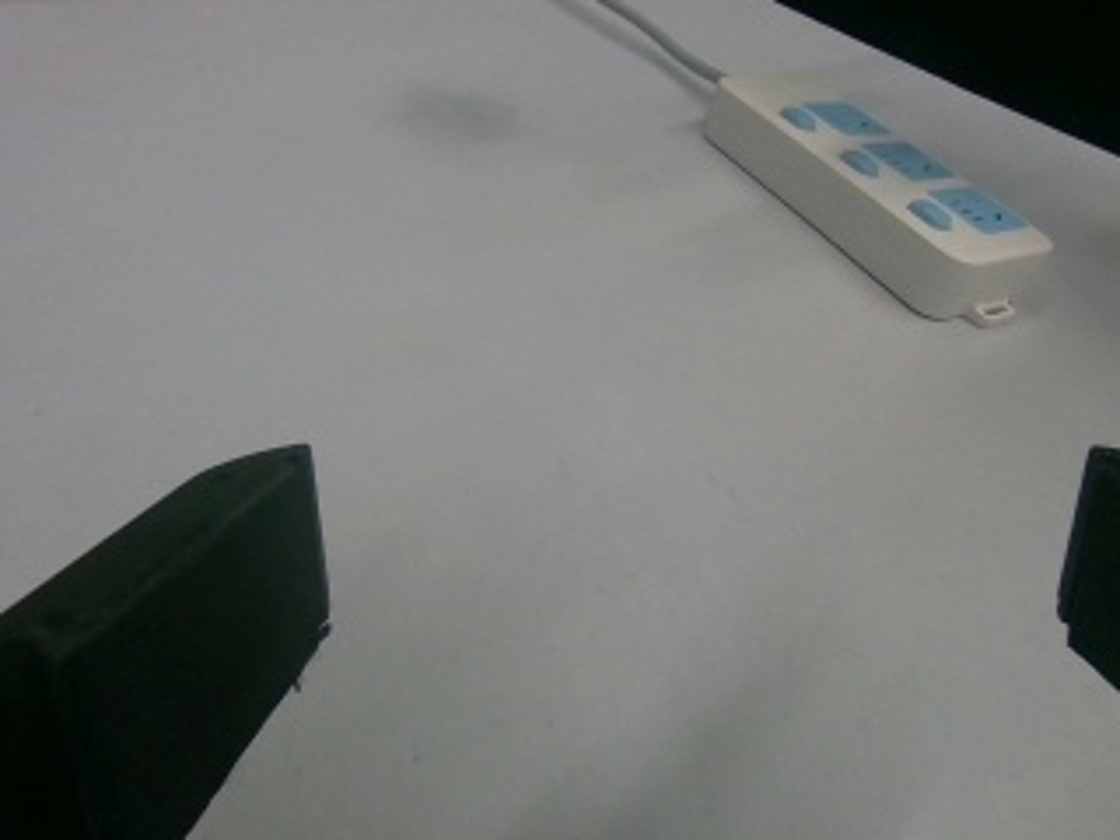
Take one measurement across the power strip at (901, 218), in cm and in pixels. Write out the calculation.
Actual size ≈ 16.9 cm
Endpoints: (715, 93), (1014, 294)
Apparent size = √((1014 - 715)² + (294 - 93)²) = 360 px
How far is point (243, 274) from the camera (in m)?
0.237
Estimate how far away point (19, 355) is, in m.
0.196
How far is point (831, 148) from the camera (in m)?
0.338
